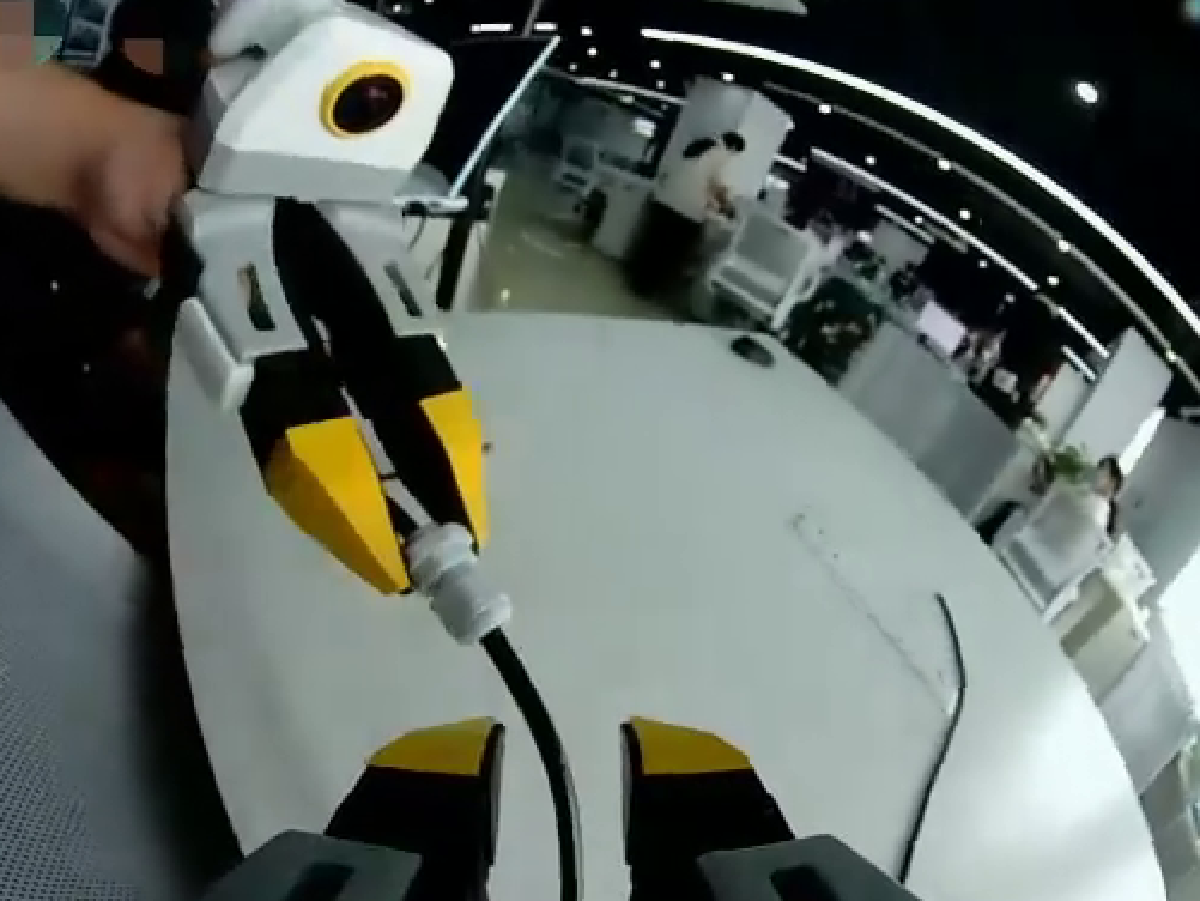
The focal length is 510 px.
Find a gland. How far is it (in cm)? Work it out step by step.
Position in the image: (453, 573)
Edges: (421, 527), (486, 634)
Apparent span = sqrt((486 - 421)^2 + (634 - 527)^2) = 125 px
Real span: about 3.2 cm
Distance from the camera = focal length * real span / apparent span = 510 * 3.2 / 125 = 13.1 cm
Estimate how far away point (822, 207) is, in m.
2.717
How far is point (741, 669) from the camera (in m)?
0.353
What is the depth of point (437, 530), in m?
0.130
